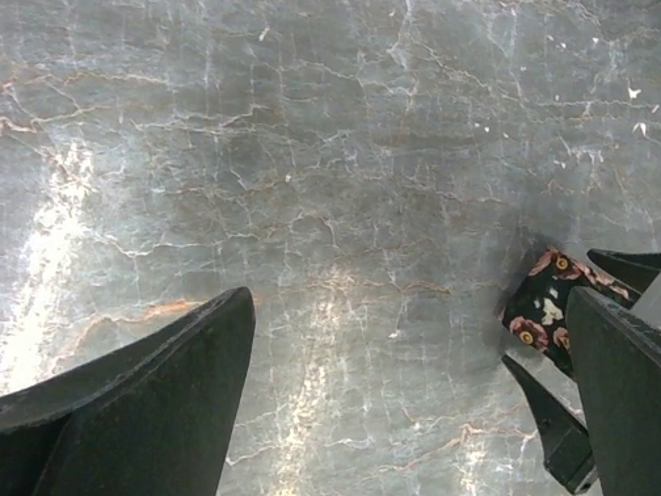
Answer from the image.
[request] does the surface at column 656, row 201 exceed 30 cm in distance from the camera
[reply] yes
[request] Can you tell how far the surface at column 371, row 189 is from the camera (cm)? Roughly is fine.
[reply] 31 cm
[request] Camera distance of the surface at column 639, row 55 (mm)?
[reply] 349 mm
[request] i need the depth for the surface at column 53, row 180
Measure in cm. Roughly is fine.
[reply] 27 cm
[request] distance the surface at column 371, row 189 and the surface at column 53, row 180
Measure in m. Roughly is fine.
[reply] 0.15 m
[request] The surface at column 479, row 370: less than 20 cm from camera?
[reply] no
